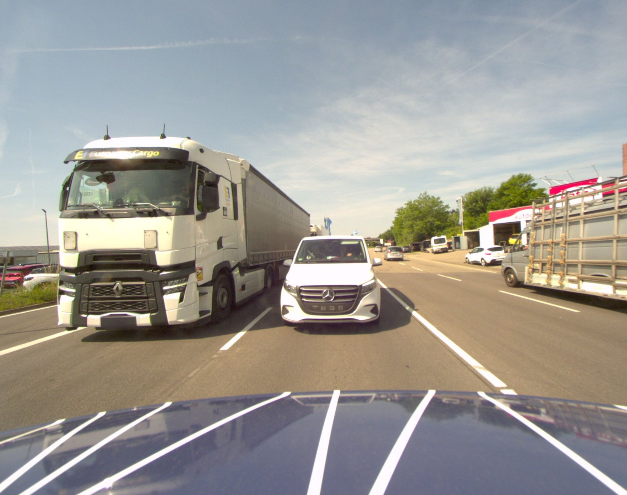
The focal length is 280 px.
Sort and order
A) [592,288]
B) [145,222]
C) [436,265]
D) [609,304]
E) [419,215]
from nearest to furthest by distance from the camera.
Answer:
[145,222]
[609,304]
[592,288]
[436,265]
[419,215]

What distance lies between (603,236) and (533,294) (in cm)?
299

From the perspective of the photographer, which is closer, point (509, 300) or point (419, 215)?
point (509, 300)

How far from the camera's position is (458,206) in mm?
40029

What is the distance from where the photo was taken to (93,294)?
4944 mm

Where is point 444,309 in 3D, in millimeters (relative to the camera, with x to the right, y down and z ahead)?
(3414, 1626, 7031)

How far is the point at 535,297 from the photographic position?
825cm

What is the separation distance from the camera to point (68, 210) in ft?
17.6

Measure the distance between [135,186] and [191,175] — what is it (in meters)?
2.05

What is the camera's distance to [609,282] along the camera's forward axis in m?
5.83

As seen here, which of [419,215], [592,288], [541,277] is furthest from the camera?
[419,215]

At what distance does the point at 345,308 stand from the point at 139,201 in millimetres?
4943

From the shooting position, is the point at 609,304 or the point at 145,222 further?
the point at 609,304

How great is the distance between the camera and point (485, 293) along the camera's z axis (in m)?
9.25

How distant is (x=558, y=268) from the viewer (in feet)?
23.1

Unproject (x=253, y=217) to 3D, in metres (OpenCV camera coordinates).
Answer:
(-1.72, -0.86, 8.36)

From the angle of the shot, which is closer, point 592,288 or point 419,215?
point 592,288

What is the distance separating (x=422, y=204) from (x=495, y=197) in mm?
16022

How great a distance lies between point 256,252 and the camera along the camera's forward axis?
8465 millimetres

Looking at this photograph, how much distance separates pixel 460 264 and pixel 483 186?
33724 millimetres

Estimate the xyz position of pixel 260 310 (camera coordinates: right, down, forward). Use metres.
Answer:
(-1.44, 1.74, 7.89)

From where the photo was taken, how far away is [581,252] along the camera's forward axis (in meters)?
6.37

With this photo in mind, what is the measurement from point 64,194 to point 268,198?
5.38 meters
